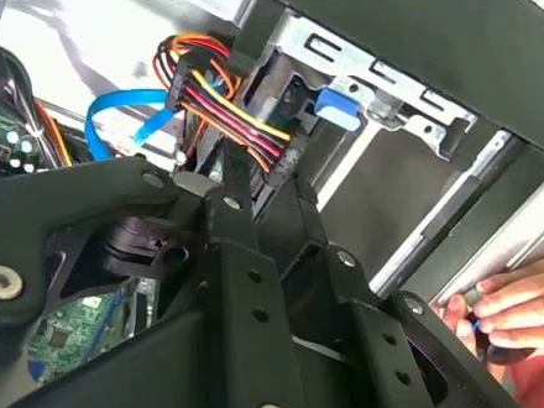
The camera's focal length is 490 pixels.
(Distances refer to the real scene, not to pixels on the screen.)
### Distance between pixel (365, 256) and pixel (533, 158) please
No need to be exact. Write numbers in words.
Ten centimetres

### When you look at this photo, can you tell me which of the two, pixel (97, 344) or pixel (5, 76), is positioned farther away from the camera that took it?
Pixel (97, 344)

### Compute the depth of pixel (445, 47) in camera coordinates. No need to be exact. Write numbers in words.
Sixteen centimetres

### Tell me how far into the scene pixel (365, 256) sits, measured from the camera. No need to be exact. Write numbers in words.
Twenty-seven centimetres

### is pixel (533, 158) more distant from the lens than pixel (362, 346)
Yes

